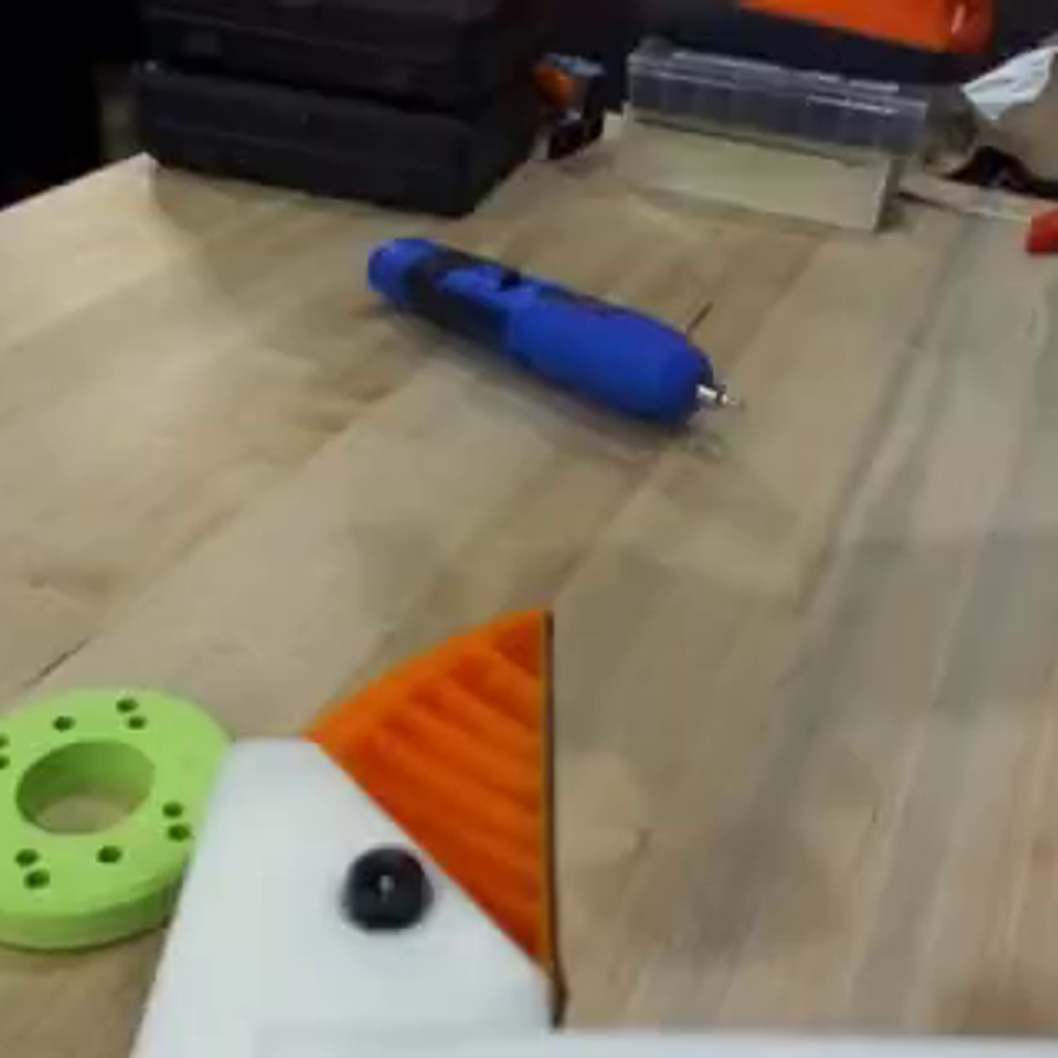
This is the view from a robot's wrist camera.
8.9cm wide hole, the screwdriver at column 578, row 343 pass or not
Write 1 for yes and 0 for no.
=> 1
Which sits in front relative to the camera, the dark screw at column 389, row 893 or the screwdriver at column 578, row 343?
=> The dark screw
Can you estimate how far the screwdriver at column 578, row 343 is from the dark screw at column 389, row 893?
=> 473mm
